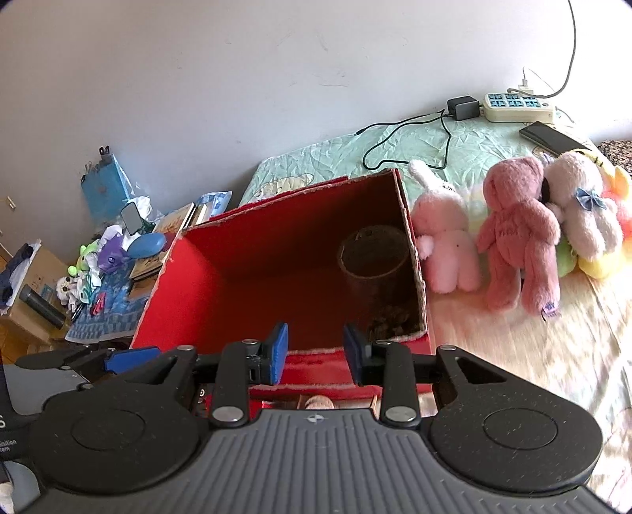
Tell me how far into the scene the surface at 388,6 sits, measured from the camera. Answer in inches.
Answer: Roughly 16.7 inches.
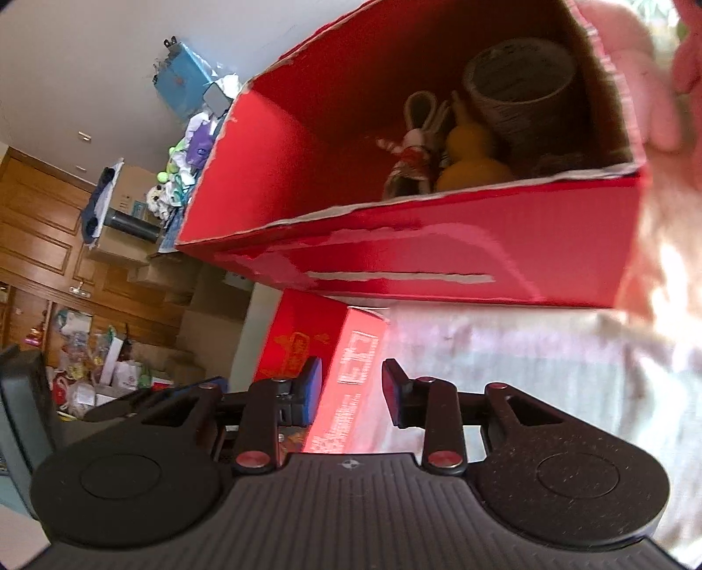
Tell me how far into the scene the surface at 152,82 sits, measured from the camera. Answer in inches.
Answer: Roughly 26.0 inches.
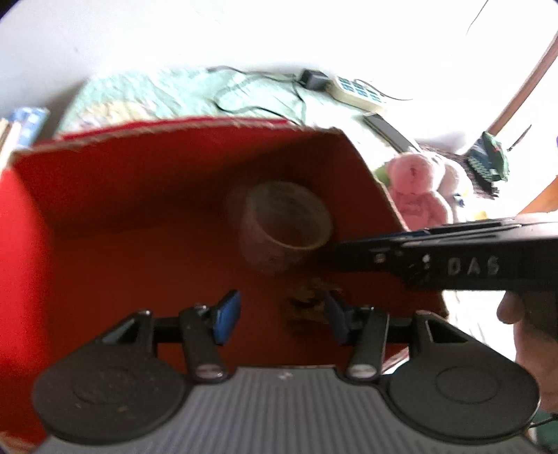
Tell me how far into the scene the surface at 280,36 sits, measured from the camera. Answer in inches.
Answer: Roughly 17.3 inches.
